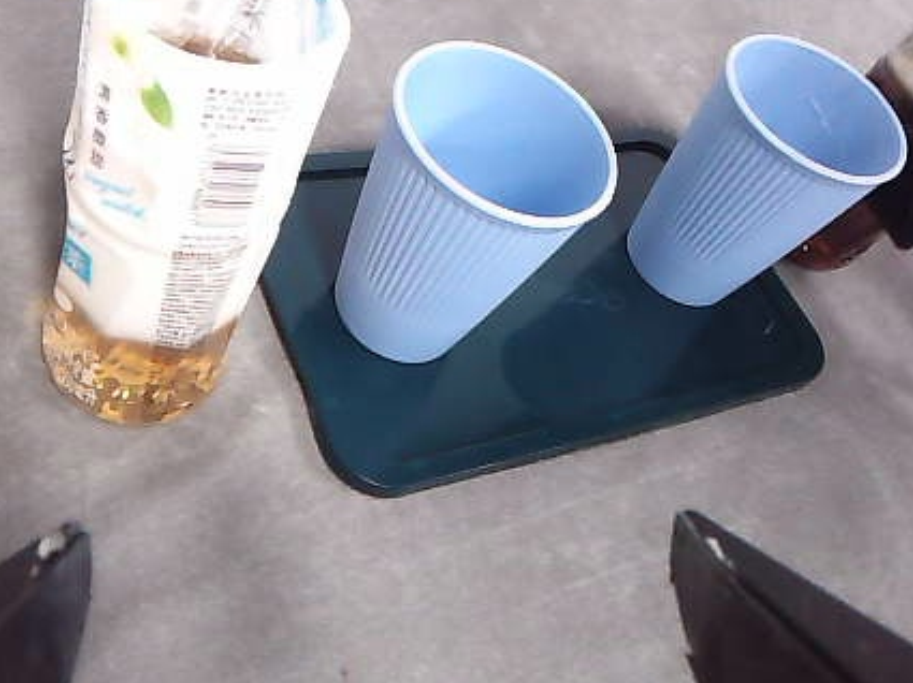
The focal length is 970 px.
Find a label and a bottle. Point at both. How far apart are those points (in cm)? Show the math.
Label: at (183, 149), depth ≈ 23.1 cm
Bottle: at (218, 20), depth ≈ 21.8 cm
Offset across the image ≈ 2.8 cm
Depth offset = 23.1 - 21.8 = 1.3 cm
Total distance = sqrt(offset across the image^2 + depth offset^2) = sqrt(2.8^2 + 1.3^2) = 3.1 cm
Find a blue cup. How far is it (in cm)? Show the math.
Pixel: (493, 162)
Edges: (335, 289), (562, 82)
Size in the image = sqrt((562 - 335)^2 + (289 - 82)^2) = 307 px
Physical size ≈ 11.6 cm
Depth = focal length * physical size / size in the image = 970 * 11.6 / 307 = 36.7 cm
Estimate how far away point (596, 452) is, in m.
0.403
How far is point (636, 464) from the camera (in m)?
0.407
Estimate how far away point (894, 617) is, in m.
0.406
